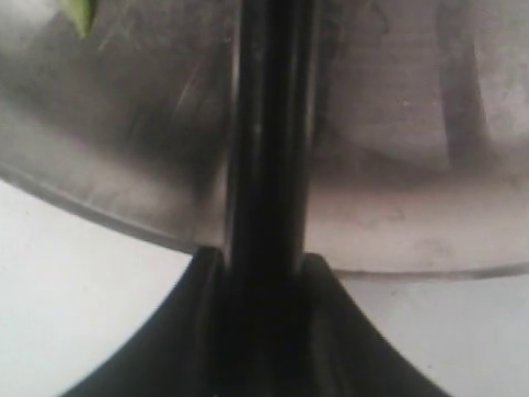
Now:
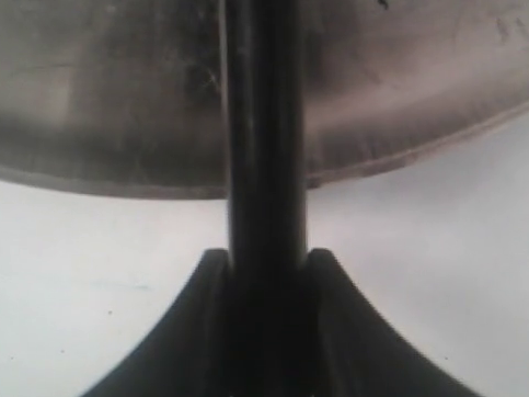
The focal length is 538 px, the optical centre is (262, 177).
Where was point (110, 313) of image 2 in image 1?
out of view
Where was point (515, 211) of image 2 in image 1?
out of view
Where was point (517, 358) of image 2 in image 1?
out of view
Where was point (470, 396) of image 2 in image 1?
on the gripper
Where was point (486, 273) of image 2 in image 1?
out of view
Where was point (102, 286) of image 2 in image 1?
hidden
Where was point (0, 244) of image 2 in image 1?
hidden
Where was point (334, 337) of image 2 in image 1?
on the gripper
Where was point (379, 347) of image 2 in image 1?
on the gripper
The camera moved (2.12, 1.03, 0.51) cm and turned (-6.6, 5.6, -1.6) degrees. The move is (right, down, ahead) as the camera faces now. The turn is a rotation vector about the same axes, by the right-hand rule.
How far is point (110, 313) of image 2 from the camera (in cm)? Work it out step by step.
In image 1: out of view, so can't triangulate
Depth ≈ 15.6 cm
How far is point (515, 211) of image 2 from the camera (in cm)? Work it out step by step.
In image 1: out of view, so can't triangulate
Depth ≈ 14.2 cm
